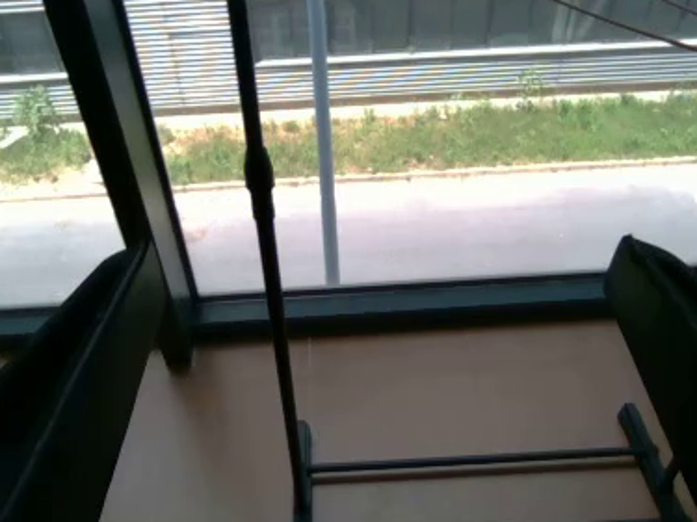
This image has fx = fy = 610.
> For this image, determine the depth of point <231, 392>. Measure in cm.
116.2 centimeters
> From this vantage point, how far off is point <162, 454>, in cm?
104.4 centimeters
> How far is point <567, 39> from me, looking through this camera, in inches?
46.0 inches
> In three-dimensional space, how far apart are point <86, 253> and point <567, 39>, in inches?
45.0 inches
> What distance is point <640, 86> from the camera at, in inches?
48.6 inches
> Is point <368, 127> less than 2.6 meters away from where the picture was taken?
yep
